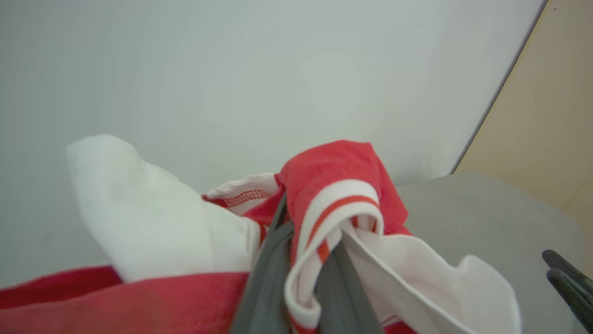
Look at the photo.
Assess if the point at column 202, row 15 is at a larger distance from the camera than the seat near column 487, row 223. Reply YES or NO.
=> NO
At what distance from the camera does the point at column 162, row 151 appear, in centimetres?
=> approx. 52.3 centimetres
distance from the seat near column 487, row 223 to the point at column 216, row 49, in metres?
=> approx. 0.852 metres
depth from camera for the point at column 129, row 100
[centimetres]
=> approx. 44.1 centimetres
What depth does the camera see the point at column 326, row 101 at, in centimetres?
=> approx. 70.8 centimetres
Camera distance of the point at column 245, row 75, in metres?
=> approx. 0.539 metres
